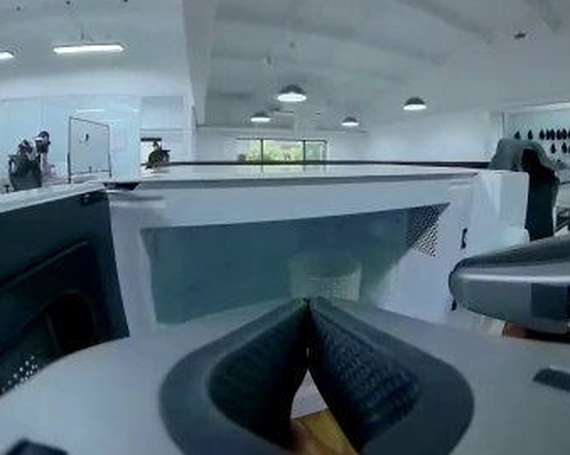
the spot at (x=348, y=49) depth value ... 193.6 in.
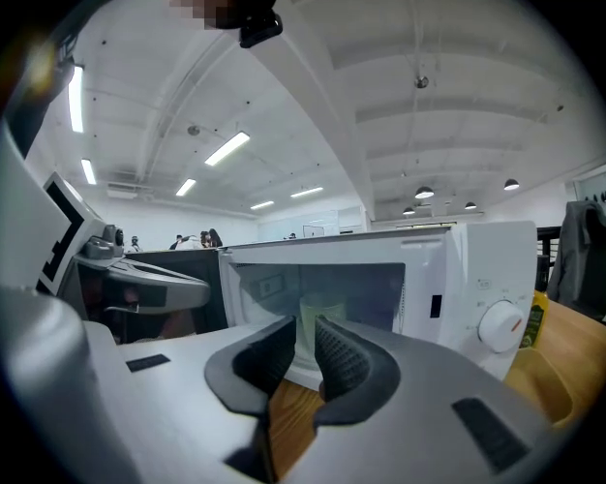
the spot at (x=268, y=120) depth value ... 105.1 in.
